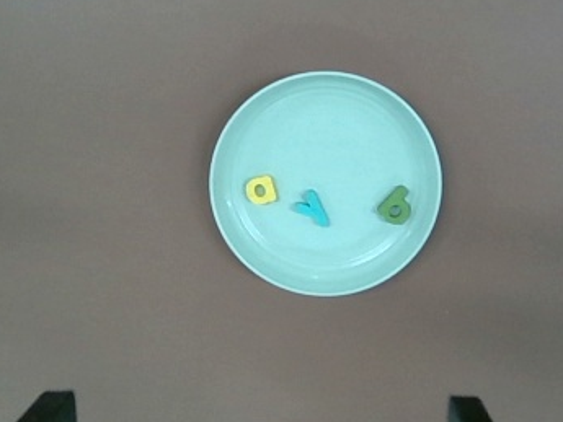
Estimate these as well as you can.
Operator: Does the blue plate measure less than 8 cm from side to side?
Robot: nope
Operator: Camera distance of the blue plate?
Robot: 55.1 cm
